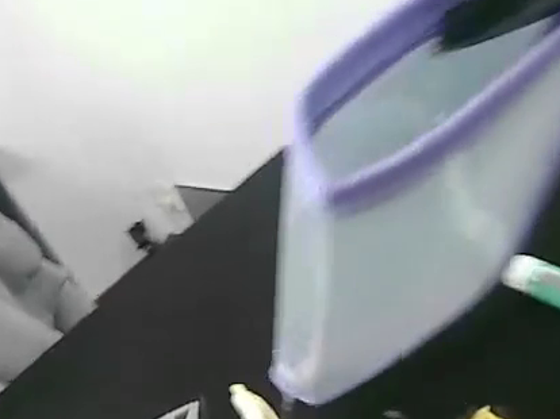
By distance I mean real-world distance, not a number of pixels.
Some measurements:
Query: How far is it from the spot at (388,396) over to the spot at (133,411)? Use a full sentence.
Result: The spot at (388,396) and the spot at (133,411) are 173 mm apart.
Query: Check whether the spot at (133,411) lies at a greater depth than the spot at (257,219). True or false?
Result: False
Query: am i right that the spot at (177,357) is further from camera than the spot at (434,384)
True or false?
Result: True
